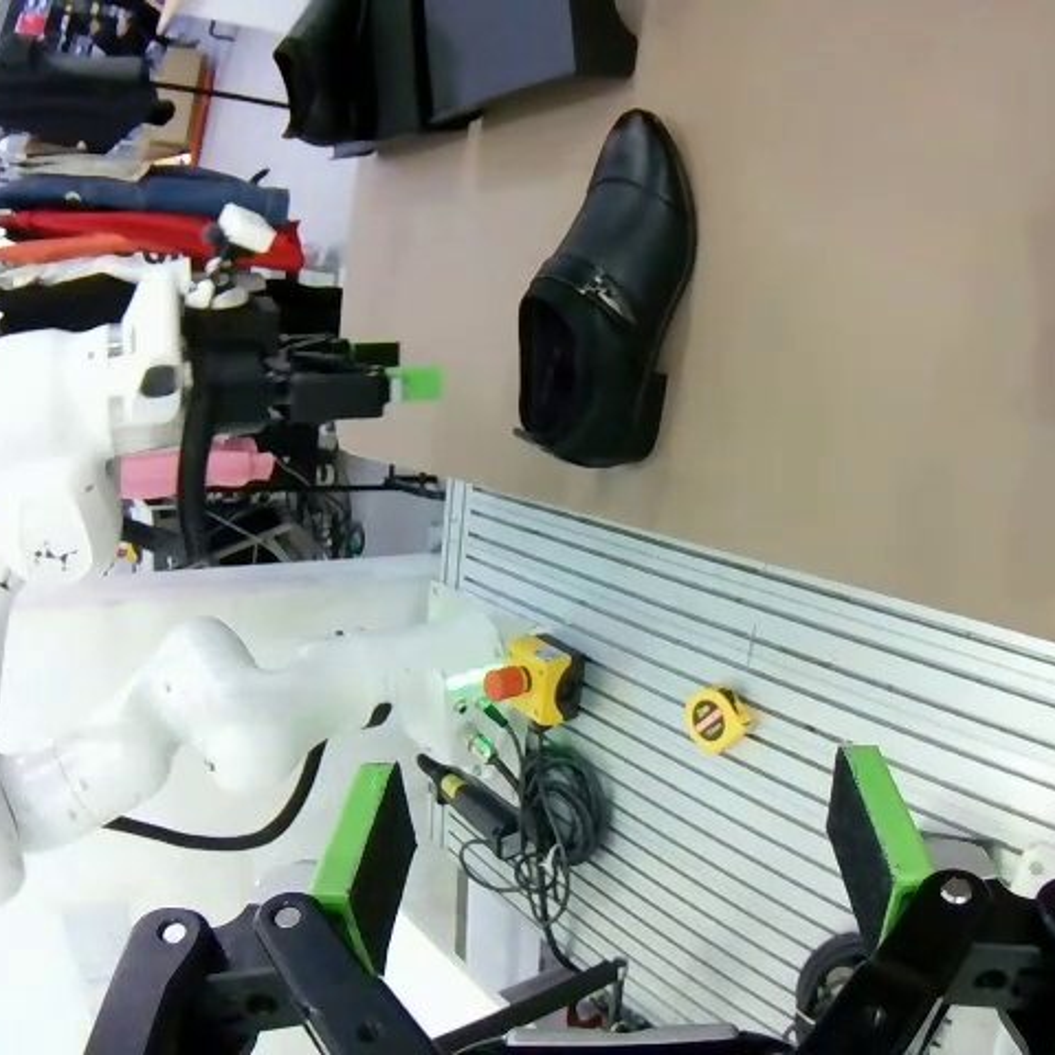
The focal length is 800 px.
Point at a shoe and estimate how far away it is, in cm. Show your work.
Pixel: (598, 306)
Edge pixels: (539, 273), (677, 301)
Span in the image = √((677 − 539)² + (301 − 273)²) = 141 px
Physical span ≈ 10.0 cm
Depth = focal length × physical span ÷ span in the image = 800 × 10.0 ÷ 141 = 56.7 cm
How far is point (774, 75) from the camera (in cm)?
48.8
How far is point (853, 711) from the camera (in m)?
0.637
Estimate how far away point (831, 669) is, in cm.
65.2
